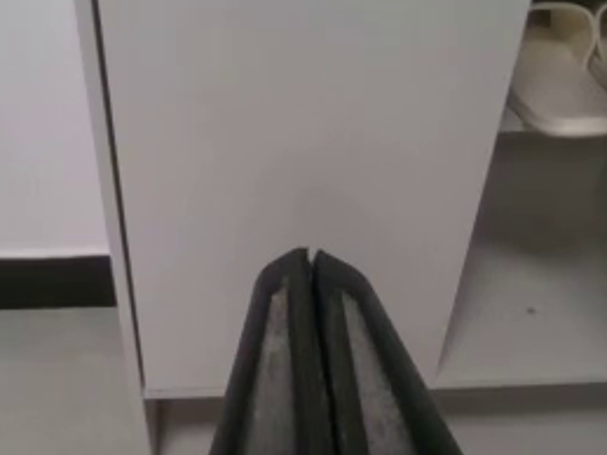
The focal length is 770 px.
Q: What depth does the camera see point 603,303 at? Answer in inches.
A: 31.9 inches
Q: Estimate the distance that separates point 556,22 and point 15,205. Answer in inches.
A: 23.6 inches
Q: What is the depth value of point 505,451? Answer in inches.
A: 32.7 inches
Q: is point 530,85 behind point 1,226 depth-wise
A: no
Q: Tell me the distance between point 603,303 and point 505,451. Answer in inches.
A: 7.4 inches
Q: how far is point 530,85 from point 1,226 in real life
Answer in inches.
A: 23.8 inches
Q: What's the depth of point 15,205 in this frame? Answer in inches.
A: 34.8 inches
